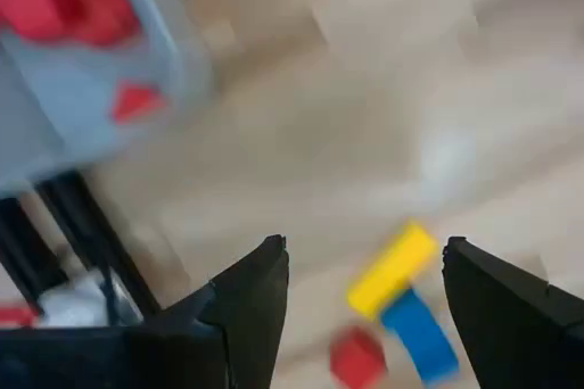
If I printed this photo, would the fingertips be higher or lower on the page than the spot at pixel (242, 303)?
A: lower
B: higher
B
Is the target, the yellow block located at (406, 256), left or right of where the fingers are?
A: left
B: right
B
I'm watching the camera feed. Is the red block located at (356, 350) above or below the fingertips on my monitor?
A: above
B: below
B
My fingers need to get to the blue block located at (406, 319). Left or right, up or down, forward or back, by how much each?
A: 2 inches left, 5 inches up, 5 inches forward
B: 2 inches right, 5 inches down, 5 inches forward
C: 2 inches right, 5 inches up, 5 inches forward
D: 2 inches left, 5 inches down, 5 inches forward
B
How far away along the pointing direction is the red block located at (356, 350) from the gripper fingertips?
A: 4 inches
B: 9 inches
A
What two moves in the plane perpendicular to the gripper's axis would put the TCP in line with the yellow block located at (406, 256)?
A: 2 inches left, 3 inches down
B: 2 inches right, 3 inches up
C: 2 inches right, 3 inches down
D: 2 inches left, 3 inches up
C
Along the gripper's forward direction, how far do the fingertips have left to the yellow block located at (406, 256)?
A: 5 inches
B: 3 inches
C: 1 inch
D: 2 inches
A
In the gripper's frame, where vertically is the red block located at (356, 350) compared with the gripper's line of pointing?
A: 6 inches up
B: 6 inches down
B
